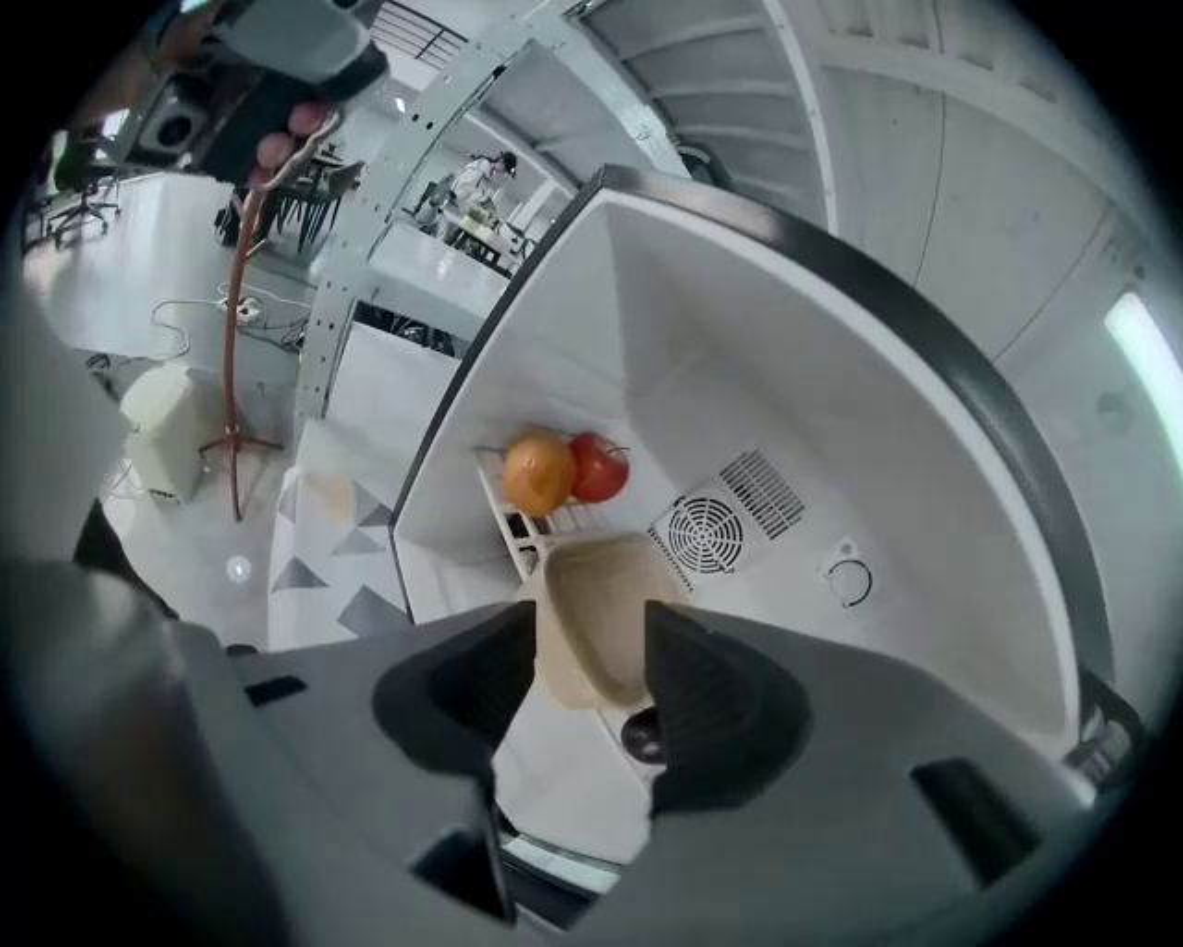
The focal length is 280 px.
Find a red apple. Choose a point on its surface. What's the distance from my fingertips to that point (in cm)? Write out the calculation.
Where the fingertips would meet: pixel (574, 600), depth ≈ 10.7 cm
Red apple: pixel (596, 468), depth ≈ 29.4 cm
Ahead = object depth - fingertip depth = 29.4 - 10.7 = 18.7 cm
Right of the fingertips ≈ 1.2 cm
Down from the fingertips ≈ -5.3 cm
Straight-line distance = √(ahead² + right² + down²) = √(18.7² + 1.2² + (-5.3)²) = 19.5 cm
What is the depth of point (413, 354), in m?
0.84
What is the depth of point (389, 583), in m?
0.31
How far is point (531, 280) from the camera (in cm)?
17.0
